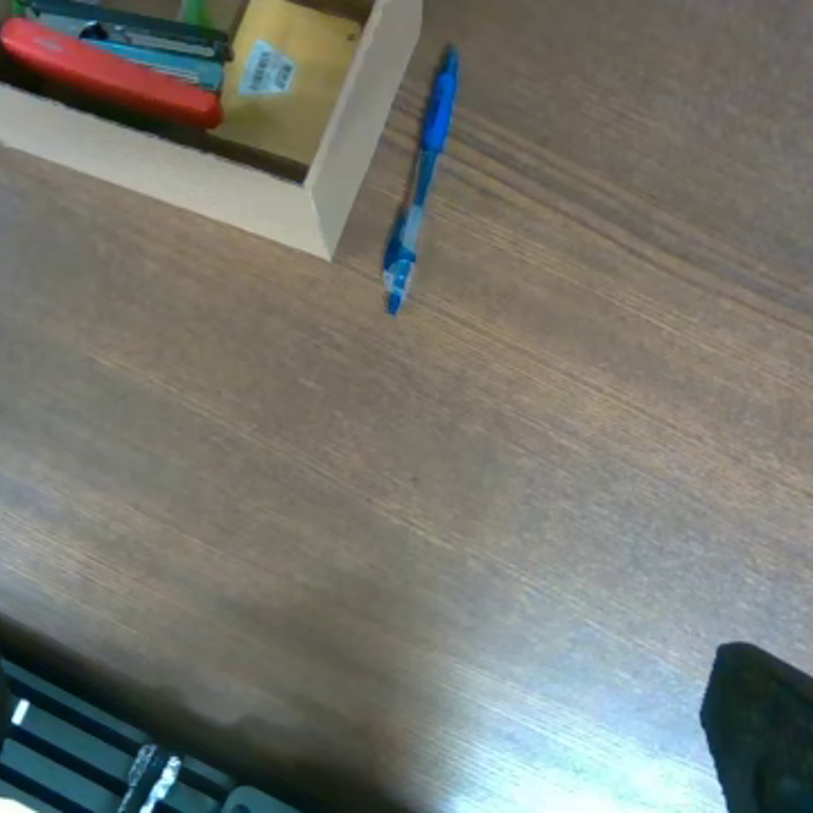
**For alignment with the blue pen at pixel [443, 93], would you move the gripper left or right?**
right

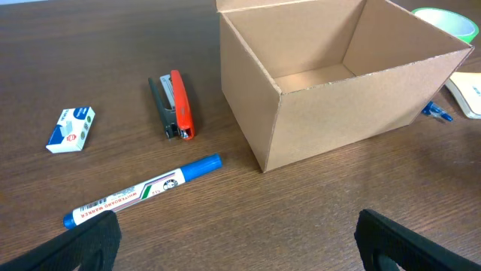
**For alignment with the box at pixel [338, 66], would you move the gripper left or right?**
right

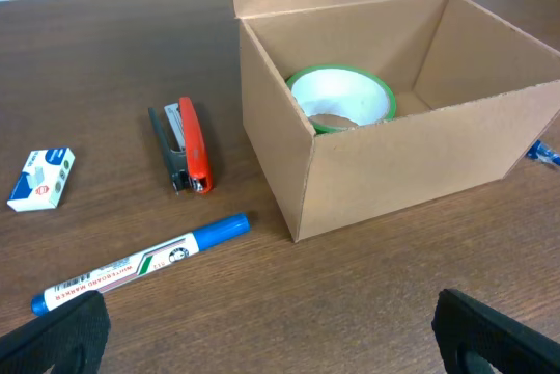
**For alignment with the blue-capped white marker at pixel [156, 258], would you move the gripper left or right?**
left

